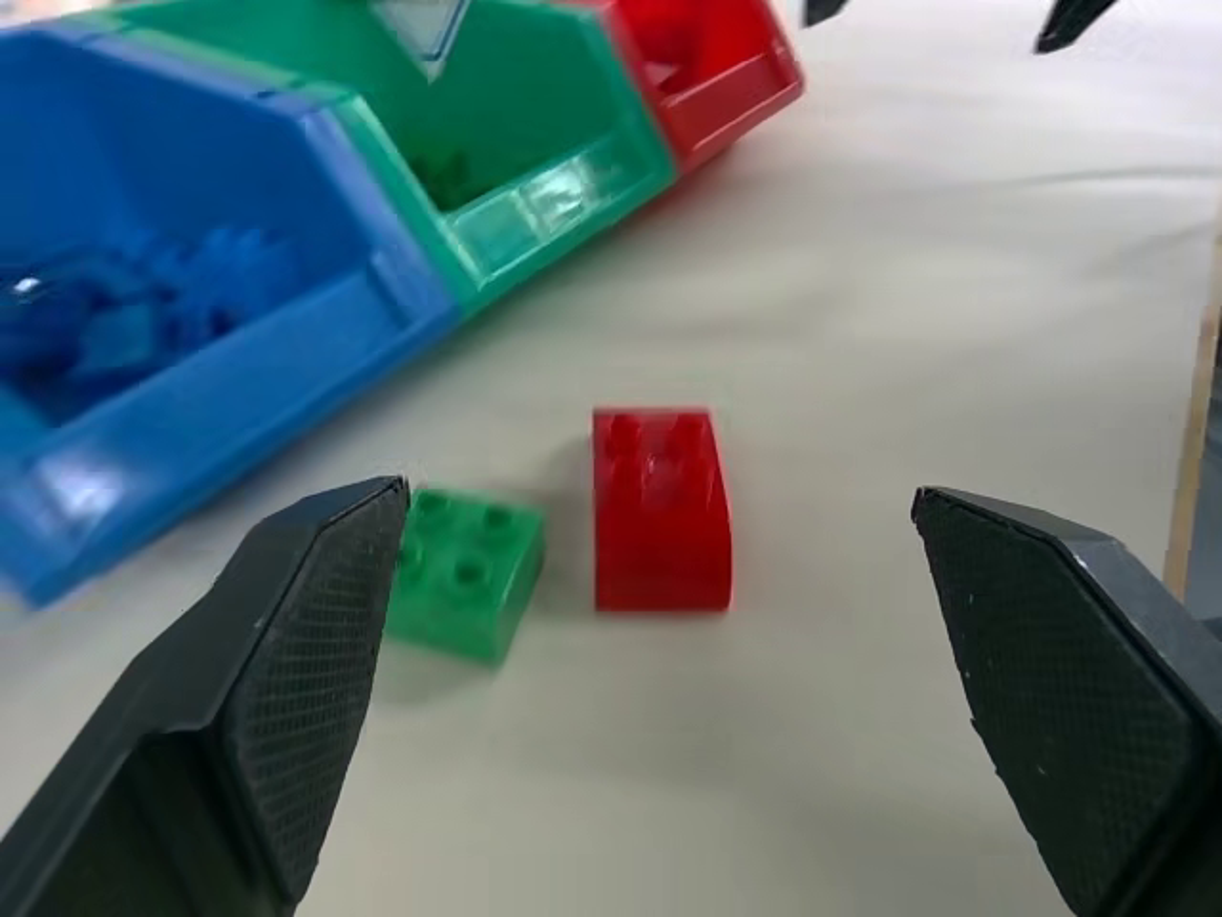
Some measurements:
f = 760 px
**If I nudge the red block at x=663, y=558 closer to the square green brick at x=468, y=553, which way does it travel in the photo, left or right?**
left

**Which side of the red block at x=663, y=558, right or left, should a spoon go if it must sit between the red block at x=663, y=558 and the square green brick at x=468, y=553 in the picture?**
left

